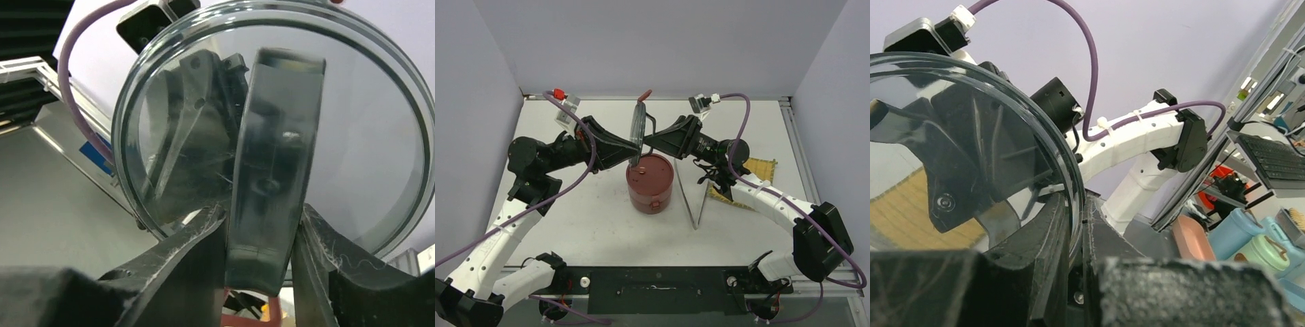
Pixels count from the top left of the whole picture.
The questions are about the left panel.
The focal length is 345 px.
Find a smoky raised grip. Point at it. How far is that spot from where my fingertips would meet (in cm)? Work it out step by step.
Where the fingertips would meet: at (258, 207), depth ≈ 14.9 cm
Smoky raised grip: at (273, 165), depth ≈ 10.9 cm
Ahead = object depth − fingertip depth = 10.9 − 14.9 = -4.0 cm
Right of the fingertips ≈ 0.5 cm
Down from the fingertips ≈ -1.8 cm
Distance = √(ahead² + right² + down²) = √((-4.0)² + 0.5² + (-1.8)²) = 4.4 cm
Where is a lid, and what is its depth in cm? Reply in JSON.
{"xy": [376, 149], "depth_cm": 14.6}
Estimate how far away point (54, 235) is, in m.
2.668
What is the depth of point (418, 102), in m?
0.130
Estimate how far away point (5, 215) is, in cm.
254.0
